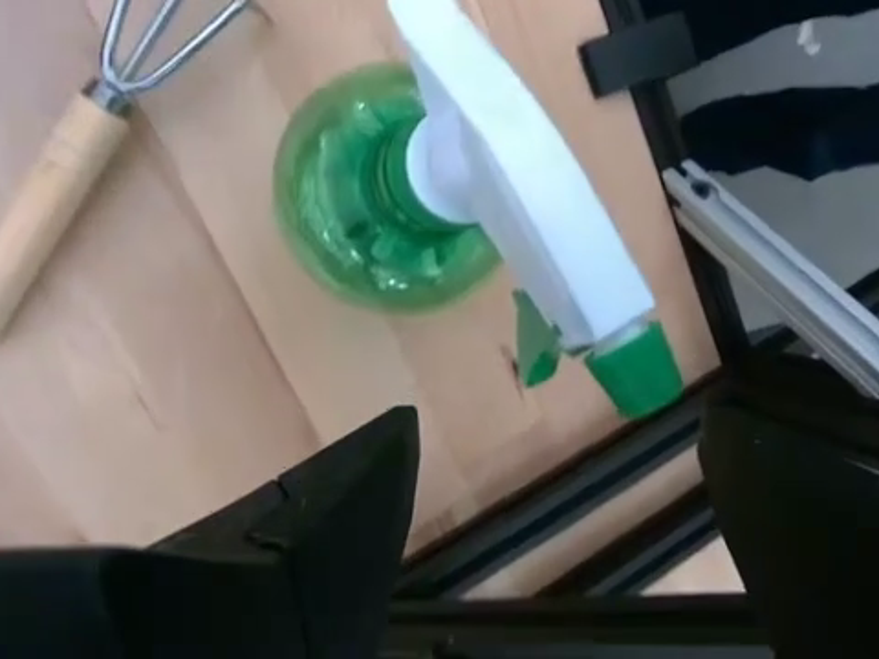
The small hand rake @ x=55, y=183 sits 19.1 cm from the gripper's fingertips.
Before approaching the green spray bottle @ x=378, y=193, the arm must first move 4.9 cm left and 3.5 cm up.
Only counting the approach direction, the green spray bottle @ x=378, y=193 is forward of the fingertip plane by 7.8 cm.
